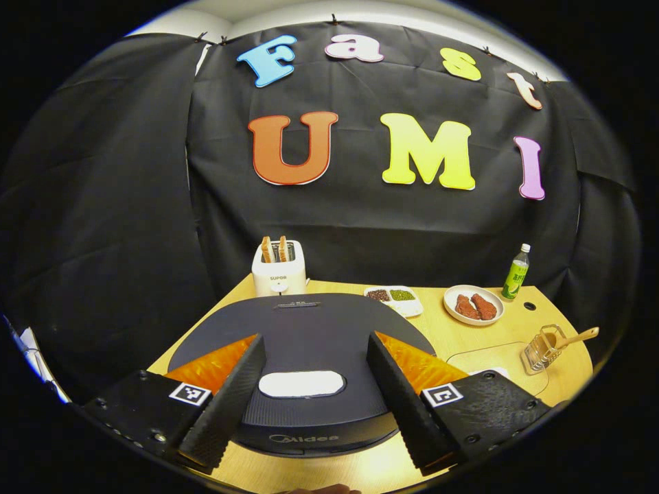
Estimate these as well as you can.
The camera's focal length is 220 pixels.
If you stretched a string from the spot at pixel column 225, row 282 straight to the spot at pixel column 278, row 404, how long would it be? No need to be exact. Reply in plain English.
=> 844 millimeters or so.
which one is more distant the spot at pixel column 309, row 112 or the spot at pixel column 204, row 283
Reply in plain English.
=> Probably the spot at pixel column 204, row 283.
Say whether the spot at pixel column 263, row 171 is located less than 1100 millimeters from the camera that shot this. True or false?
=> True.
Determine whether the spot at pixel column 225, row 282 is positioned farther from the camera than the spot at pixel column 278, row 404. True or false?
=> True.
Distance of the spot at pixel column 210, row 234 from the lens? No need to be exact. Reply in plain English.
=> It's roughly 772 millimeters from the lens.
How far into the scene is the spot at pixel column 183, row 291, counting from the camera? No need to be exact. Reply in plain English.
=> Looks like 687 millimeters.
